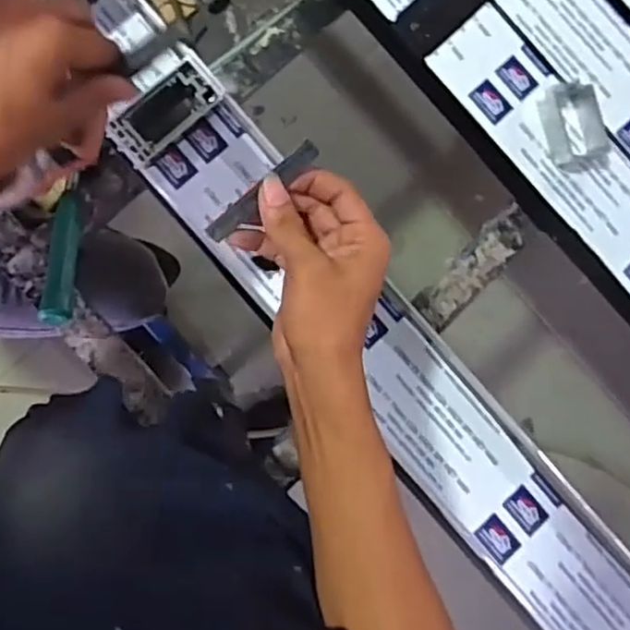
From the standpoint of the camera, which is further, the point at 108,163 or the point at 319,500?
the point at 108,163

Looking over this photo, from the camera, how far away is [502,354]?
159.4cm

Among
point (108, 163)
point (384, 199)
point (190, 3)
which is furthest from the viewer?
point (384, 199)

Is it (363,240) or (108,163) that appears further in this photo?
(108,163)

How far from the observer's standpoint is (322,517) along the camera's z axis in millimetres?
455

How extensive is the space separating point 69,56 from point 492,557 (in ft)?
2.02

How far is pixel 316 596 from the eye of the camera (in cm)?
47.5

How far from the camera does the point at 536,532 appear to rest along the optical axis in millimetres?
736

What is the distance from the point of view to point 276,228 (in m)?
0.43

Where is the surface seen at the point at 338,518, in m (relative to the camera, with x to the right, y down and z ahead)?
(0.012, 0.122, 0.449)

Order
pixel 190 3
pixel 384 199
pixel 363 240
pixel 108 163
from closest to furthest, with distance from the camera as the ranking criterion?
pixel 363 240 → pixel 108 163 → pixel 190 3 → pixel 384 199

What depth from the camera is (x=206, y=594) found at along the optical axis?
0.38m

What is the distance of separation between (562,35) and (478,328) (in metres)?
0.92

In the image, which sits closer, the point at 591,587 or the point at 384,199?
the point at 591,587

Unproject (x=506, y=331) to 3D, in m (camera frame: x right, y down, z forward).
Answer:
(0.422, 0.024, 1.587)

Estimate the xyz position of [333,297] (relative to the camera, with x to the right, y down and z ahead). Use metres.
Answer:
(0.010, -0.013, 0.417)

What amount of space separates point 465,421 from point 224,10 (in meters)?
0.55

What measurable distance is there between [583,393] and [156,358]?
962 mm

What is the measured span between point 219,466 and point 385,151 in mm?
1133

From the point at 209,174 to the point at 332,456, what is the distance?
0.33 metres

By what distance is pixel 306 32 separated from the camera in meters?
0.72

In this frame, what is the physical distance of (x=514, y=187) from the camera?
0.75 meters

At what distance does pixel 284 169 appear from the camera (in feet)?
1.44
